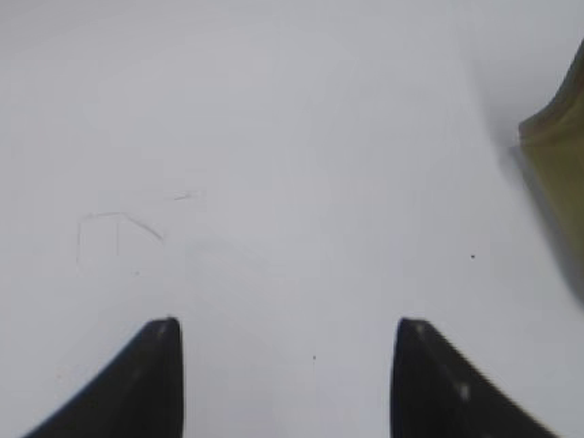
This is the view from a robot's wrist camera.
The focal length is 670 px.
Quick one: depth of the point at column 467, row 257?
43.4 centimetres
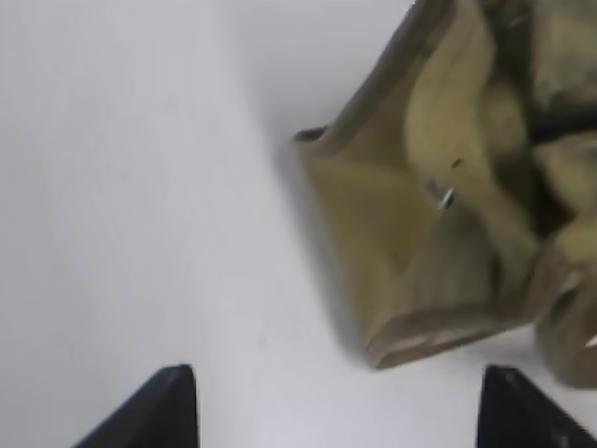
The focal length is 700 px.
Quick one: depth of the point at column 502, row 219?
25.1 centimetres
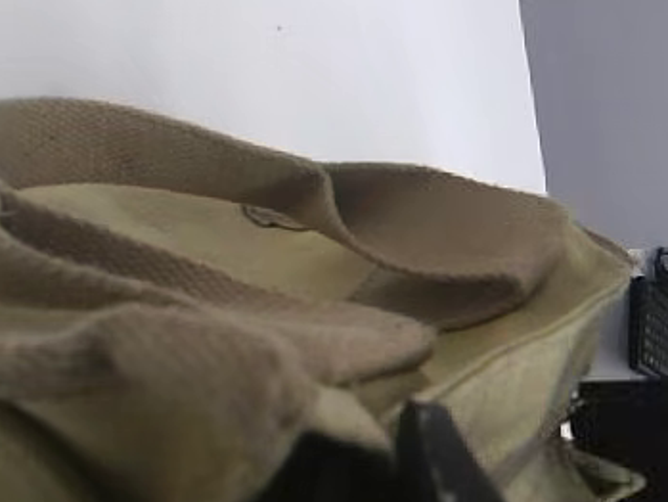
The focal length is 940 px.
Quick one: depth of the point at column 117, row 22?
37.5 centimetres
